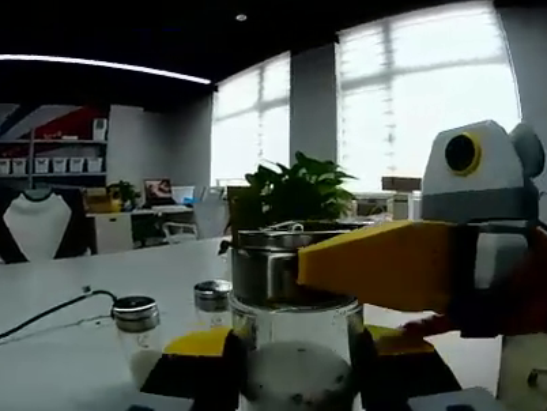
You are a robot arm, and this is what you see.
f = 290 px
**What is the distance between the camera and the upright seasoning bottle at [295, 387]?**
~8 cm

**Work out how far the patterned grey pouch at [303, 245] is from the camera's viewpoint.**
This image doesn't seem to have a patterned grey pouch in it.

